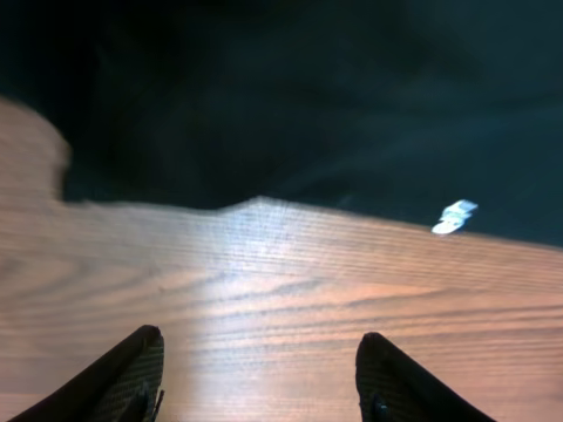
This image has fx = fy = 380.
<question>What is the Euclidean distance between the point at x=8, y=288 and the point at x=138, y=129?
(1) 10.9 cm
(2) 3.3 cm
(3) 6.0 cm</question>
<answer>(1) 10.9 cm</answer>
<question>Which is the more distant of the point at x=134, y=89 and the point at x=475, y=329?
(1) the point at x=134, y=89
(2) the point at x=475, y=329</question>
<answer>(2) the point at x=475, y=329</answer>
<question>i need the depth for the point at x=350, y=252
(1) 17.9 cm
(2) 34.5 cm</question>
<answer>(1) 17.9 cm</answer>
